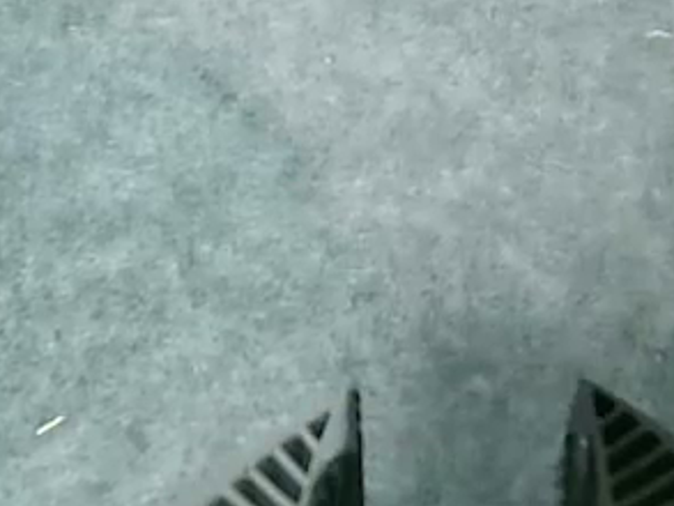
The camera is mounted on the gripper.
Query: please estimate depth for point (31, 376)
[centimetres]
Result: Estimated at 16.2 cm.
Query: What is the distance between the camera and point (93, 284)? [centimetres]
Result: Looks like 16.4 cm.
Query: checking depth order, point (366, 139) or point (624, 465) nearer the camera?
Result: Point (624, 465) sits closer.
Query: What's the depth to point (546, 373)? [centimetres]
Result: Depth: 14.7 cm.
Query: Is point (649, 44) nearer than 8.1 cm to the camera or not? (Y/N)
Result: N
